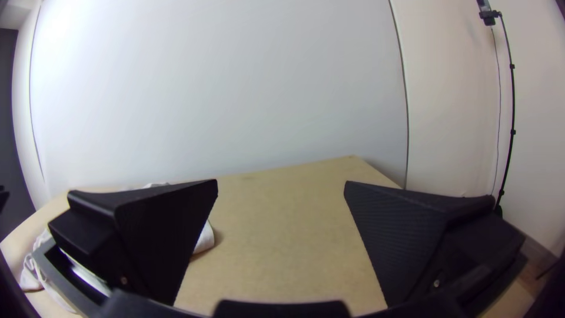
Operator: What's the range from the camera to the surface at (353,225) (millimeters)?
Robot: 271 millimeters
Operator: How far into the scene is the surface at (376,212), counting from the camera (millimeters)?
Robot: 72 millimeters
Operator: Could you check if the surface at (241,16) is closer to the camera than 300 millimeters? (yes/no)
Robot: no
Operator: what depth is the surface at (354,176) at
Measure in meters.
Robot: 0.431 meters
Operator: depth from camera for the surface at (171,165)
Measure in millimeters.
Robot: 565 millimeters
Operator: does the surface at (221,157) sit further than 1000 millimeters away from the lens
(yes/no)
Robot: no
